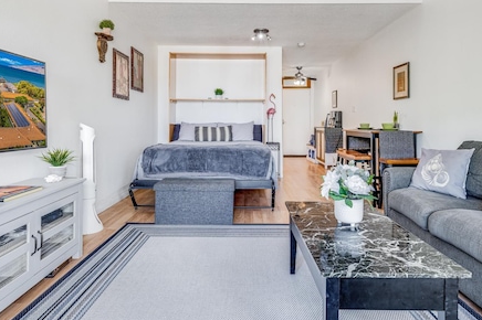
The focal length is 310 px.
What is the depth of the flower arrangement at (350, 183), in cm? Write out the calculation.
Edges: (320, 187), (373, 187)
True size ≈ 27.3 cm
Size in pixels = 373 - 320 = 53 px
Distance = focal length × true size / size in pixels = 310 × 27.3 / 53 = 159.7 cm
